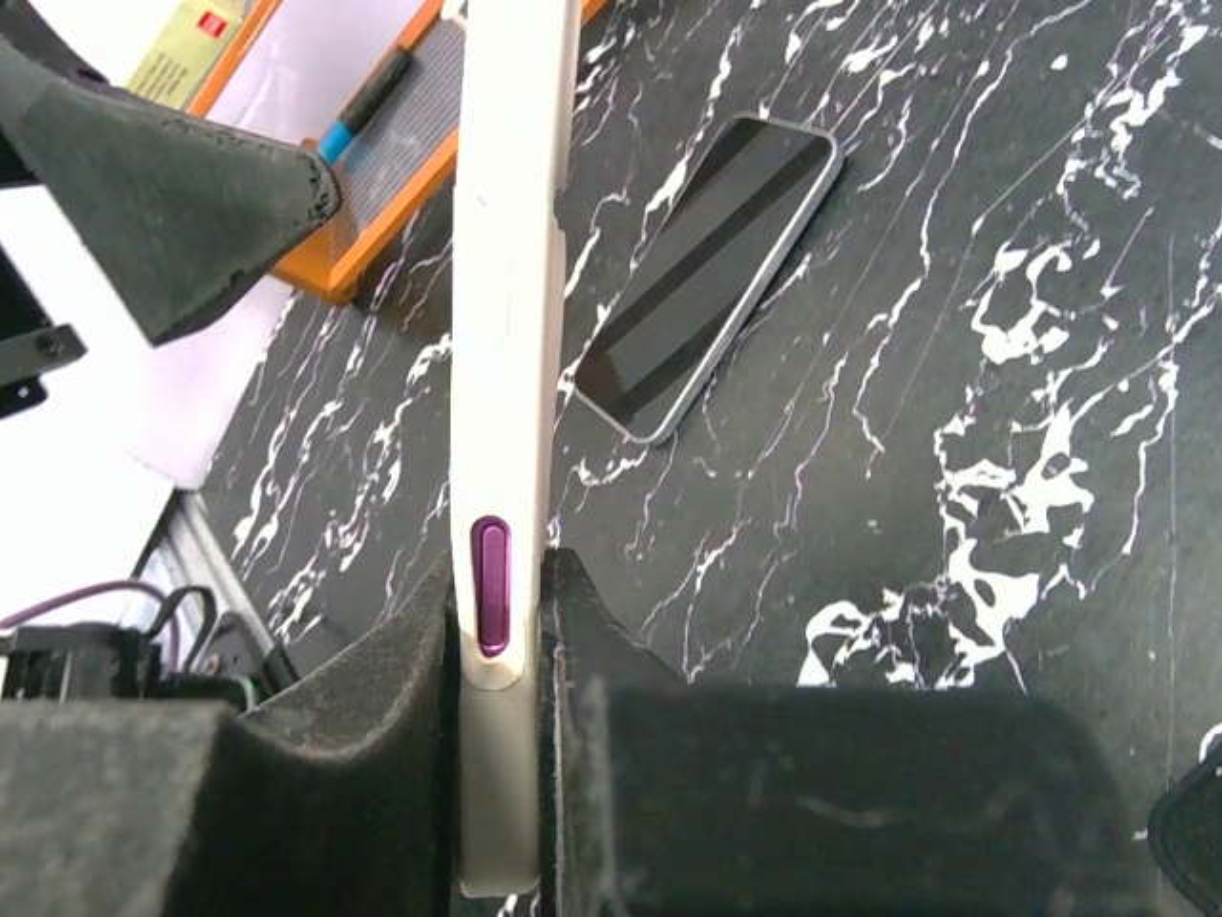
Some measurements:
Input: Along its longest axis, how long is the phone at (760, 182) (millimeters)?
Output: I make the phone at (760, 182) about 148 mm.
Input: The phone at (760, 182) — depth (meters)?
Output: The camera is 0.352 m from the phone at (760, 182).
